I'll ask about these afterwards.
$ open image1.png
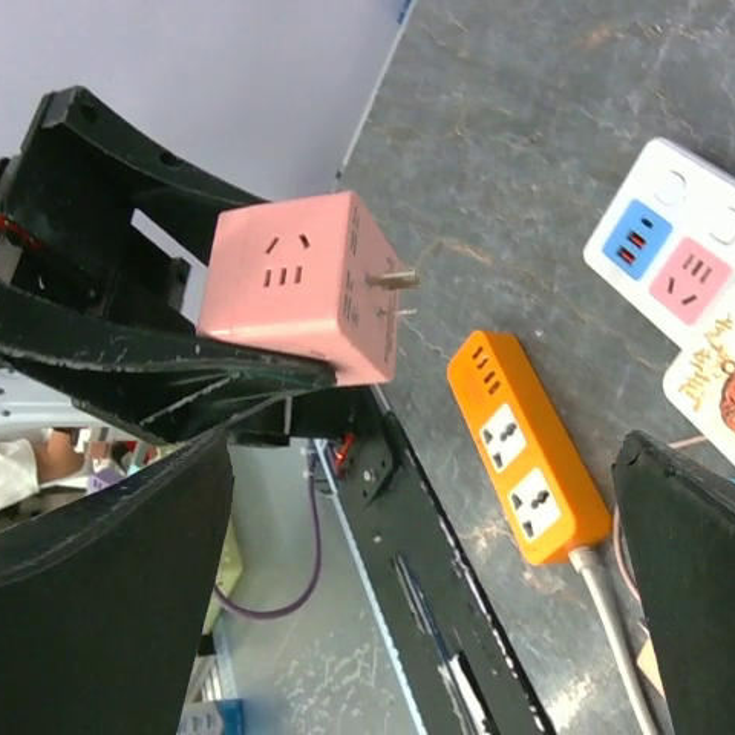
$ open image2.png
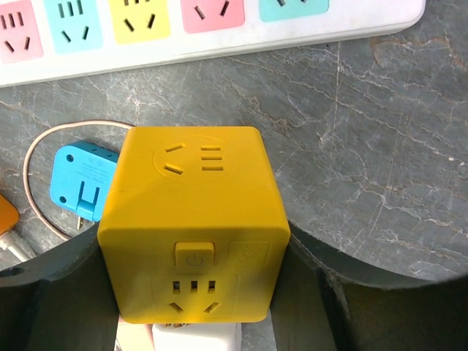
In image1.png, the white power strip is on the right.
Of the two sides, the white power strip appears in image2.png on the left.
